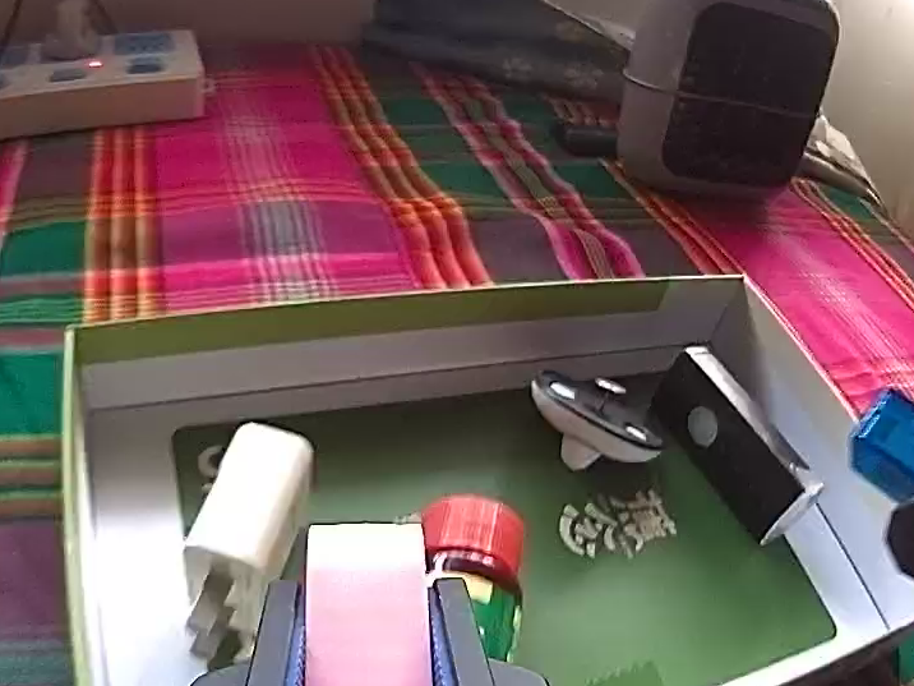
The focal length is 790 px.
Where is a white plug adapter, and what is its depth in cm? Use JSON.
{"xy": [249, 518], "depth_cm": 17.9}
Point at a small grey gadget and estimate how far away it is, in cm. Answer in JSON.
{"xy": [598, 415], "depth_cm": 23.1}
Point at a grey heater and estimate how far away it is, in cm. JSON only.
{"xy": [725, 77], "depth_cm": 34.1}
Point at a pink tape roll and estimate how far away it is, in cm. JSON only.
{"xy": [364, 671], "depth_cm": 10.3}
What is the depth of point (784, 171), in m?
0.38
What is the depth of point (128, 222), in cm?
30.9
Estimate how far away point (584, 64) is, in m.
0.46
